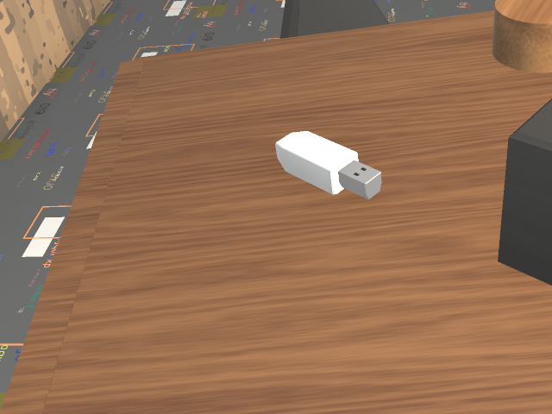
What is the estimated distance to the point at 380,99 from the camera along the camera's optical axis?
27.9 centimetres

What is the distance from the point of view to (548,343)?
0.575ft

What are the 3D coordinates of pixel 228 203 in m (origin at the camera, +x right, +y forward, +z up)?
(-0.016, 0.239, 0.001)

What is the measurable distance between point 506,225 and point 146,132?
0.15m

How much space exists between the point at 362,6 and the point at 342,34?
436mm

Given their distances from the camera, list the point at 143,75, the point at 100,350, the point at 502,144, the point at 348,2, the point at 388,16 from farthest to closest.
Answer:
the point at 388,16 → the point at 348,2 → the point at 143,75 → the point at 502,144 → the point at 100,350

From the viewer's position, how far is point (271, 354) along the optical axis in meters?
0.18

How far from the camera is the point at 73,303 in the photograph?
8.24 inches

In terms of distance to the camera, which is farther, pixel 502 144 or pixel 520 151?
pixel 502 144

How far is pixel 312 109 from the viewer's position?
280 mm

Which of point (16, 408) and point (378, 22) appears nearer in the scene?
point (16, 408)

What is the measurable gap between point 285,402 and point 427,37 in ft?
0.66

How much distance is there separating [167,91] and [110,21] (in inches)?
33.13

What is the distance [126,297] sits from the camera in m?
0.21

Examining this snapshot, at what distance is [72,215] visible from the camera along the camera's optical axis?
244mm

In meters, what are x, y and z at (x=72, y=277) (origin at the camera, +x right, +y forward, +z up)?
(-0.064, 0.218, -0.022)

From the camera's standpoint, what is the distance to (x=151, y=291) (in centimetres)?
20.9
